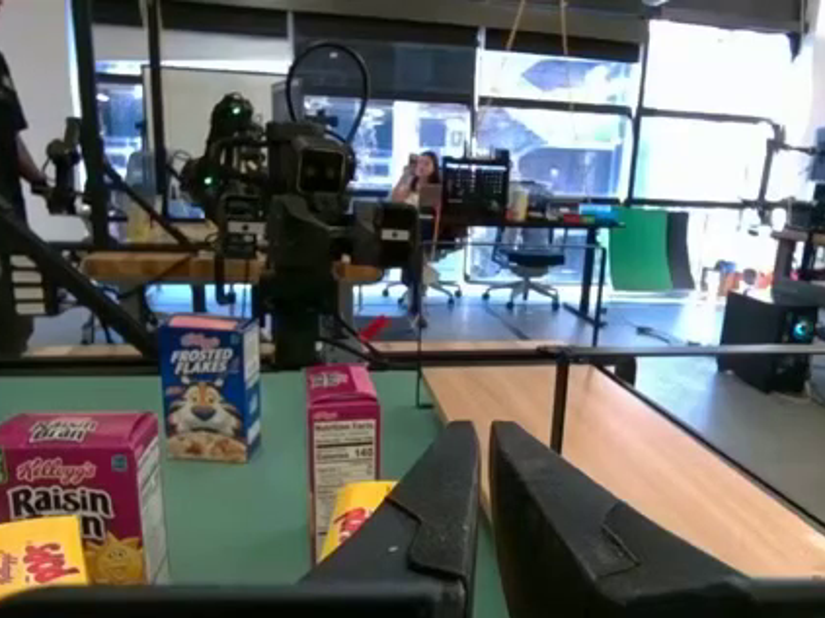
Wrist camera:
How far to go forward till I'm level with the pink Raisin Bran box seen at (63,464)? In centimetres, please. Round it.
~16 cm
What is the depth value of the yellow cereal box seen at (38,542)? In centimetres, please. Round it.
~22 cm
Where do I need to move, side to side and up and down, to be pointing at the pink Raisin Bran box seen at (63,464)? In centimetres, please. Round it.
19 cm to the left, 10 cm down
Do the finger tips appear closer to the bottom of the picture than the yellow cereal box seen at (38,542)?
no
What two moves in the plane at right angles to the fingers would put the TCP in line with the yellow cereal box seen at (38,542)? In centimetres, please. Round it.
15 cm to the left, 9 cm down
